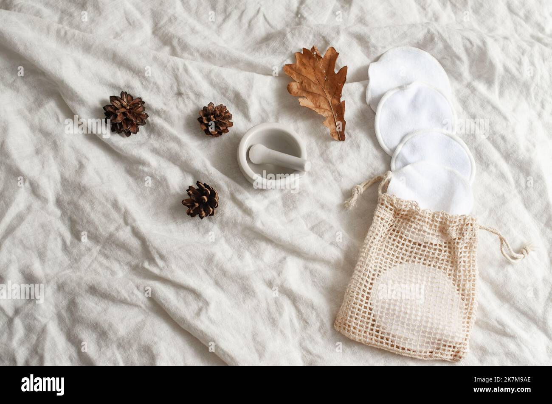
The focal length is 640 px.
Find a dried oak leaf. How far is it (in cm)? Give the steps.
Pixel: (320, 87)
Endpoints: (303, 48), (343, 140)
Apparent span = sqrt((343 - 303)^2 + (140 - 48)^2) = 100 px
Physical span: about 9.6 cm
Depth = focal length * physical span / apparent span = 640 * 9.6 / 100 = 61.4 cm
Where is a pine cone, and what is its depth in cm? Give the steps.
Pixel: (126, 113)
Endpoints: (113, 95), (137, 132)
Apparent span = sqrt((137 - 113)^2 + (132 - 95)^2) = 44 px
Physical span: about 4.2 cm
Depth = focal length * physical span / apparent span = 640 * 4.2 / 44 = 61.1 cm
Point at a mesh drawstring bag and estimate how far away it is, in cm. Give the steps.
Pixel: (415, 279)
Endpoints: (406, 355), (417, 203)
Apparent span = sqrt((417 - 406)^2 + (355 - 203)^2) = 152 px
Physical span: about 14.0 cm
Depth = focal length * physical span / apparent span = 640 * 14.0 / 152 = 58.9 cm
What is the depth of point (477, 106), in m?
0.635
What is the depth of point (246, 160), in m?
0.604
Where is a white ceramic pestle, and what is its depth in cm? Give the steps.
Pixel: (276, 158)
Endpoints: (249, 151), (309, 166)
Apparent span = sqrt((309 - 249)^2 + (166 - 151)^2) = 62 px
Physical span: about 5.8 cm
Depth = focal length * physical span / apparent span = 640 * 5.8 / 62 = 59.9 cm
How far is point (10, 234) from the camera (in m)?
0.592
